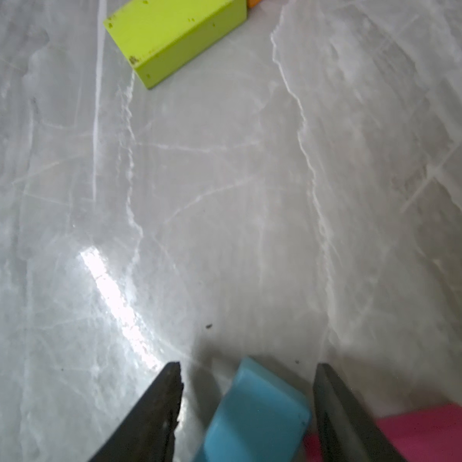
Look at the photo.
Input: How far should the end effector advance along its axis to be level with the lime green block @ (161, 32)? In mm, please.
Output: Close to 77 millimeters.
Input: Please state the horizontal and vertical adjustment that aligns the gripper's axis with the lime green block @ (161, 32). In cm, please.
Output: Move 4.0 centimeters left and 11.0 centimeters up.
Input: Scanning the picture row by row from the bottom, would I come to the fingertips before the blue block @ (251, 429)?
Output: No.
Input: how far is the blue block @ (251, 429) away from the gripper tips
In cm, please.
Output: About 1.4 centimeters.
